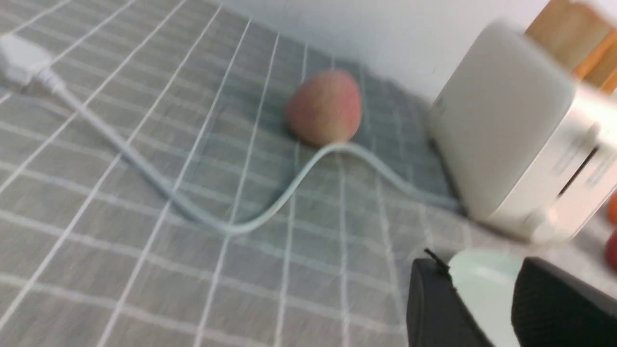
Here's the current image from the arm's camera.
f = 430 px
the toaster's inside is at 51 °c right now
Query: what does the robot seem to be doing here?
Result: possibly handling a small pale round item
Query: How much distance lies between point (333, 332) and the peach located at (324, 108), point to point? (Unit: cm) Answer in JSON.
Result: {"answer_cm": 22.2}
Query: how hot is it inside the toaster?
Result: it's 51 °c inside the toaster.
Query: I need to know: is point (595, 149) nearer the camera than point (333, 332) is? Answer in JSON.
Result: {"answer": false}
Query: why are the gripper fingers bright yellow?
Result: they're not yellow, they're black
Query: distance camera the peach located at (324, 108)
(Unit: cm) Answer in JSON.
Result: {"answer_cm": 43.3}
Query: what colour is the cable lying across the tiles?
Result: white
